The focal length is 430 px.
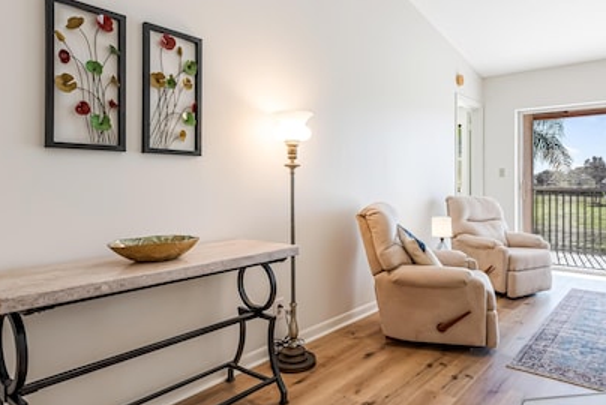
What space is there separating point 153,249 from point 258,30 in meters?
1.59

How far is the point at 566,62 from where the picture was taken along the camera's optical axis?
4.85 m

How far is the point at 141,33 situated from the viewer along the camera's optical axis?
2.20 metres

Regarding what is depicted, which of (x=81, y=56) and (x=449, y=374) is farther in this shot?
(x=449, y=374)

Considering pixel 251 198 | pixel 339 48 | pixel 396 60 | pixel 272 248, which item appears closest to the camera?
pixel 272 248

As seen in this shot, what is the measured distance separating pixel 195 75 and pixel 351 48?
5.12 ft

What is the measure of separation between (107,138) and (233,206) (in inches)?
32.4

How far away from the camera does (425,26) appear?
14.4 feet

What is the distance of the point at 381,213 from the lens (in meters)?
3.14

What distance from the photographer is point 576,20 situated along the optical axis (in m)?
3.91

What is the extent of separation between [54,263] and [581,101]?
5.41m

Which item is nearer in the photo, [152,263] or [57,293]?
[57,293]

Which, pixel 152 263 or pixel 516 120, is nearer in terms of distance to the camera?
pixel 152 263

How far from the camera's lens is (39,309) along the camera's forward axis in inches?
60.5

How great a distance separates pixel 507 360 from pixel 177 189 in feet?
7.49

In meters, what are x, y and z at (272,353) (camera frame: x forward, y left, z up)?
(2.40, 0.15, -0.80)

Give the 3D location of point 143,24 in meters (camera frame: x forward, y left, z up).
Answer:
(2.20, 0.79, 0.89)

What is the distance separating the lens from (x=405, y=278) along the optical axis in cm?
293

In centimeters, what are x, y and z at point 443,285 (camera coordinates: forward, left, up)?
(283, -94, -55)

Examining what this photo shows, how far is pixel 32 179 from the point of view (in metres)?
1.91

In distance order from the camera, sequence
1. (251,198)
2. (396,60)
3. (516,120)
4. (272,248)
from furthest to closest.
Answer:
(516,120), (396,60), (251,198), (272,248)

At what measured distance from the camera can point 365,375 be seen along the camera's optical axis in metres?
2.64

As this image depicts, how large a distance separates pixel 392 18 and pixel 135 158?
9.21 feet
